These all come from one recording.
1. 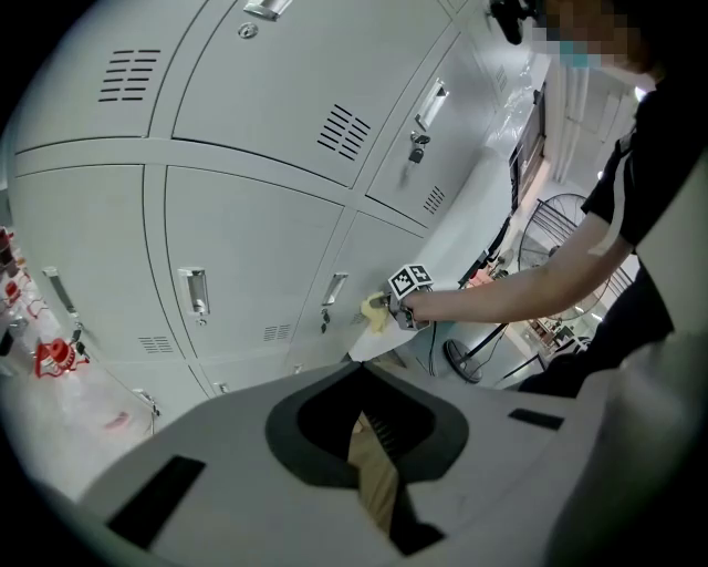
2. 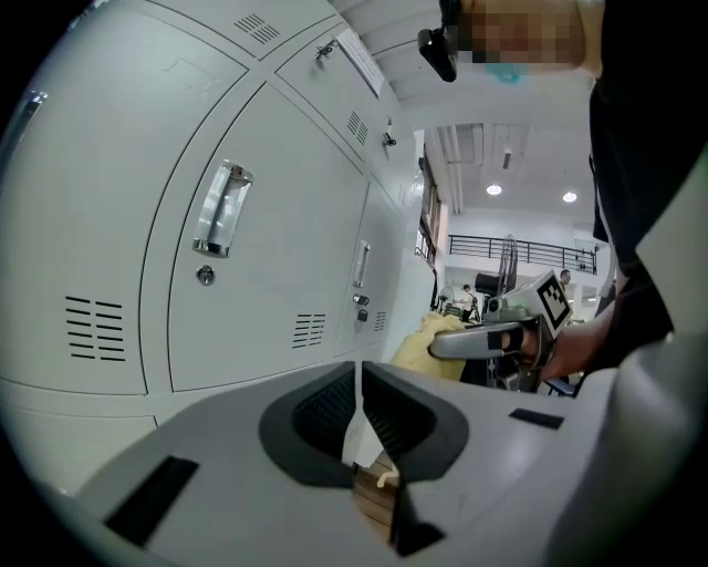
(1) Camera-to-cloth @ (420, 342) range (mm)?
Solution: 158 mm.
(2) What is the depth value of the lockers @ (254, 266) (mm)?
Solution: 193 mm.
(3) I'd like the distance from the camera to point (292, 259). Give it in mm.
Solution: 239 mm.
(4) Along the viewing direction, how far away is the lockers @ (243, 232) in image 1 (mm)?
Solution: 211 mm.
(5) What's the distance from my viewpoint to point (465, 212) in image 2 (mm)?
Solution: 5255 mm.
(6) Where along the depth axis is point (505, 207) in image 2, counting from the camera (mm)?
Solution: 4338 mm.
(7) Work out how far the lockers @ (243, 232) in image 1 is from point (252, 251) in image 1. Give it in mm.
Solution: 37 mm.
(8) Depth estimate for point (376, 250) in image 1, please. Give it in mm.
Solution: 399 mm.
